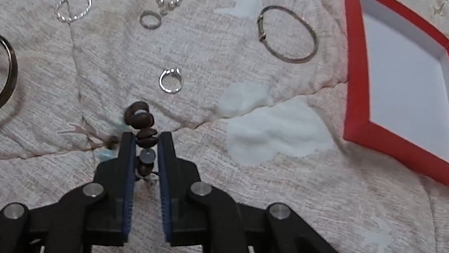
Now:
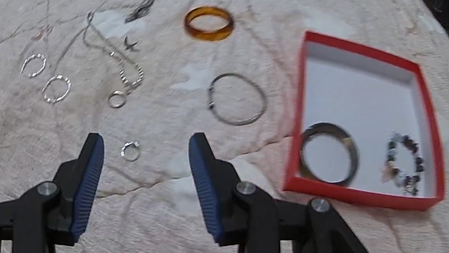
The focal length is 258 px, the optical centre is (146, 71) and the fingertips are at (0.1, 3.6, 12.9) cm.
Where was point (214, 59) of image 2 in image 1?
out of view
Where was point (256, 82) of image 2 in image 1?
[306, 21]
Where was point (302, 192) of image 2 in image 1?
[364, 146]
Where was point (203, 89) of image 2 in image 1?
[252, 18]
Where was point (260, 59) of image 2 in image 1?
out of view
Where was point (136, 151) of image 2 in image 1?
[177, 81]
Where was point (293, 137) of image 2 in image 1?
[348, 85]
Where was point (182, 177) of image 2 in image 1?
[235, 116]
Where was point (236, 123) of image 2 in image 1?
[290, 60]
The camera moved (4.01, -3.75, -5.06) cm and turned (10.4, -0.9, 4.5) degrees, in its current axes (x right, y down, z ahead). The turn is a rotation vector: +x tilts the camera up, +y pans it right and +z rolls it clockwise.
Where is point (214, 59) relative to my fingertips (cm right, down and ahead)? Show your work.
In image 1: out of view, so can't triangulate
Depth by eye ≈ 31.8 cm
Right of the camera = (x - centre x) * depth / focal length = (214 - 146) * 31.8 / 258 = 8.4 cm
Down from the camera = (y - centre y) * depth / focal length = (59 - 71) * 31.8 / 258 = -1.5 cm
Offset = (right, down, depth) - fingertips = (8.4, -1.5, 31.8) - (0.1, 3.6, 12.9) = (8.3, -5.1, 18.9) cm
Between the fingers? no
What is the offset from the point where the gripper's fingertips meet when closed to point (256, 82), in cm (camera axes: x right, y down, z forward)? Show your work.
In image 1: (306, 21)
Lens distortion: too large to triangulate
Depth by eye ≈ 28.7 cm
Right of the camera ≈ 13.0 cm
Down from the camera ≈ 1.3 cm
Offset = (right, down, depth) - fingertips = (13.0, 1.3, 28.7) - (0.1, 3.6, 12.9) = (12.9, -2.3, 15.8) cm
Between the fingers? no
